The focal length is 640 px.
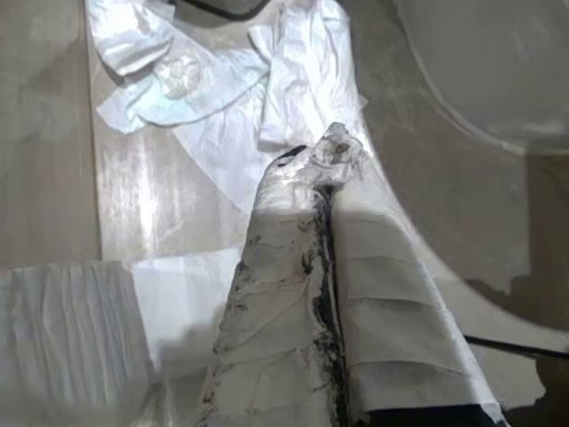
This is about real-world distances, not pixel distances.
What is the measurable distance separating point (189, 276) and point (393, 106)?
28.1 cm

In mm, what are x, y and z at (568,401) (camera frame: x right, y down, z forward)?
(290, 191, 661)

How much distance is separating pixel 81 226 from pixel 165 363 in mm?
173

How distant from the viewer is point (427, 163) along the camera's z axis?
66.2 centimetres

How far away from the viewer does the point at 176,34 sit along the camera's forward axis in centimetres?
64.9

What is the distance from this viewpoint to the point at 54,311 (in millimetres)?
283

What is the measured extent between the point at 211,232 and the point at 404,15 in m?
0.306

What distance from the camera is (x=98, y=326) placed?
14.27 inches

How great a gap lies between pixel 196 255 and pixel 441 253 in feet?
0.831

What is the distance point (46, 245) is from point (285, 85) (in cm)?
27.6

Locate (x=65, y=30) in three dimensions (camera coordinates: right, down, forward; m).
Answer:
(-0.213, -0.178, 0.607)

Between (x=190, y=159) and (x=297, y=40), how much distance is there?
0.551 ft

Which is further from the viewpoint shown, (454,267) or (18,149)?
(454,267)

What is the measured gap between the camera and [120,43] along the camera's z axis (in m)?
0.645

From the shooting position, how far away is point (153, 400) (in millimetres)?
669

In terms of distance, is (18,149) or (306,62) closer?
(18,149)

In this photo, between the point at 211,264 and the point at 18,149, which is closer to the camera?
the point at 18,149

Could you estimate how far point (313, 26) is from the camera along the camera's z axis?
2.156 ft

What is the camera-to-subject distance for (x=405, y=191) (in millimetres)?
657

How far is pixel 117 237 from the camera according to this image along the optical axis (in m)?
0.677

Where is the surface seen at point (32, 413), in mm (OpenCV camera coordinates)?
(-93, 74, 234)
